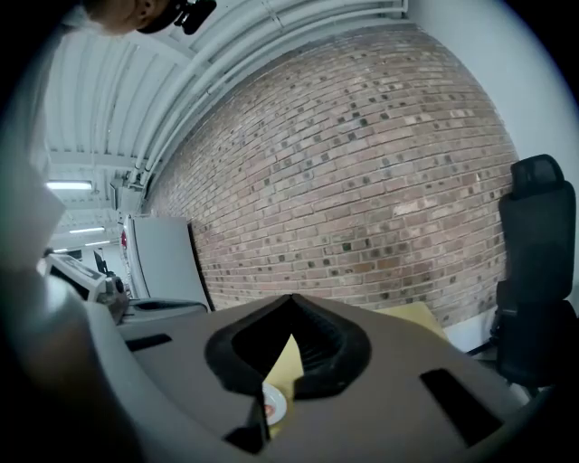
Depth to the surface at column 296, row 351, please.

about 36.0 centimeters

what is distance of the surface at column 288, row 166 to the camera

about 74.7 centimeters

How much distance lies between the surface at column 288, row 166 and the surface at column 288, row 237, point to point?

about 41.0 centimeters

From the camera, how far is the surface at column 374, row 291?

about 60.4 centimeters

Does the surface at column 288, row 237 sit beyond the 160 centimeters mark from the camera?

no

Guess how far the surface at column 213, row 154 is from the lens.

about 103.3 centimeters

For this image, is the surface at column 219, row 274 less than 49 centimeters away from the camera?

no

